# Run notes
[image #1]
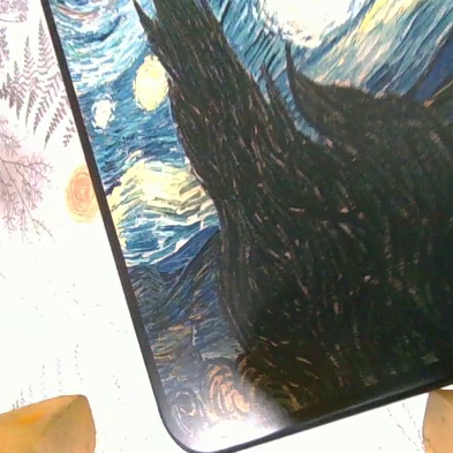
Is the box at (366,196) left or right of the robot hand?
Right
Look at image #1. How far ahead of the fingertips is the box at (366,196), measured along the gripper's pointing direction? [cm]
1.7 centimeters
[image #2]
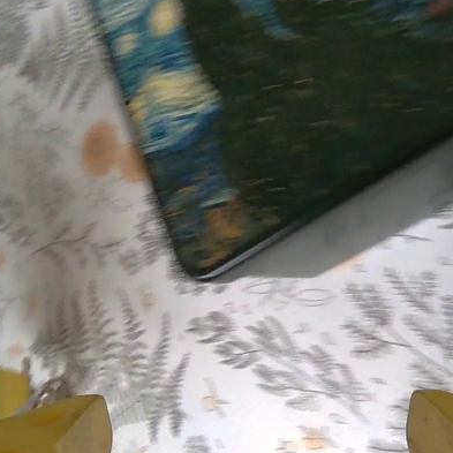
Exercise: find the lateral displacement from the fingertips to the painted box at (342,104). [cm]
Right: 2.4 centimeters
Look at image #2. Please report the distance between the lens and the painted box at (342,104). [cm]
12.6 centimeters
